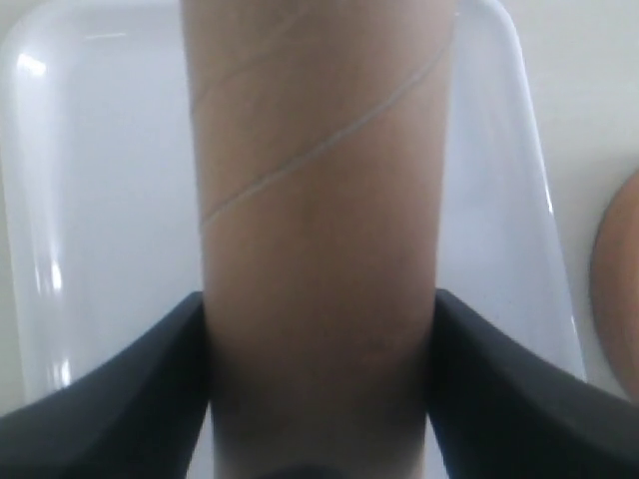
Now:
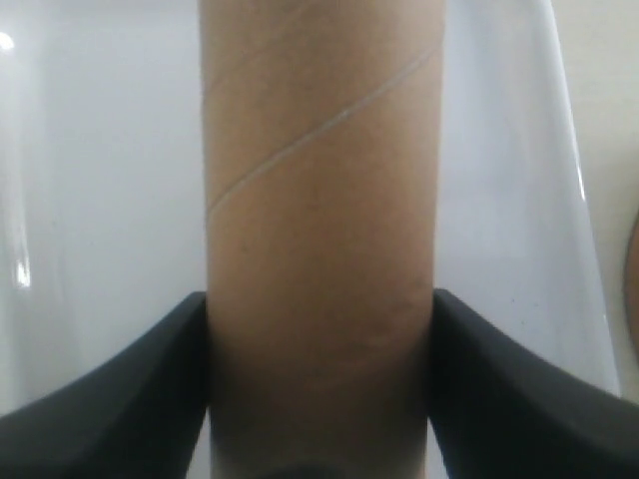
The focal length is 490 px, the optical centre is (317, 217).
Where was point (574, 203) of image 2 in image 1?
[543, 211]
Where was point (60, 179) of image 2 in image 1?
[79, 188]
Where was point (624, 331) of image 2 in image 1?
[590, 328]
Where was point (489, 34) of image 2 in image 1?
[465, 60]
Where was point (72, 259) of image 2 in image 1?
[90, 261]
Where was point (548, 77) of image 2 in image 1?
[518, 98]
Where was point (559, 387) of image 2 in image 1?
on the gripper
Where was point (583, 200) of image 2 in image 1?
[551, 208]
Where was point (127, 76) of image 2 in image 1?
[140, 96]
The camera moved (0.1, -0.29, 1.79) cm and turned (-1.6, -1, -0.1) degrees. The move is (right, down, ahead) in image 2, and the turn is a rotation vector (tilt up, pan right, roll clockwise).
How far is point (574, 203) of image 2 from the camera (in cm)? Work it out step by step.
Same point in image 1: (543, 211)
Lens distortion: small
With the camera's turn undone = (543, 211) rotated by (1.6, 1, 0.1) degrees = (554, 198)
Parallax in x = 554 - 574 = -20 px
Pixels from centre = 554 - 317 = 237 px
Depth = (focal length * move right - pixels from centre * move ahead) / parallax = (490 * 0.1 - 237 * 1.79) / (-20) = (49 - 424.23) / (-20) = -375.23 / (-20) = 18.8 cm
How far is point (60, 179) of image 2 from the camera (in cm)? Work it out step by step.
Same point in image 1: (79, 188)
Lens distortion: small
With the camera's turn undone = (79, 188) rotated by (1.6, 1, 0.1) degrees = (89, 174)
Parallax in x = 89 - 60 = 29 px
Pixels from centre = 89 - 317 = -228 px
Depth = (focal length * move right - pixels from centre * move ahead) / parallax = (490 * 0.1 - (-228) * 1.79) / 29 = (49 - (-408.12)) / 29 = 457.12 / 29 = 15.8 cm
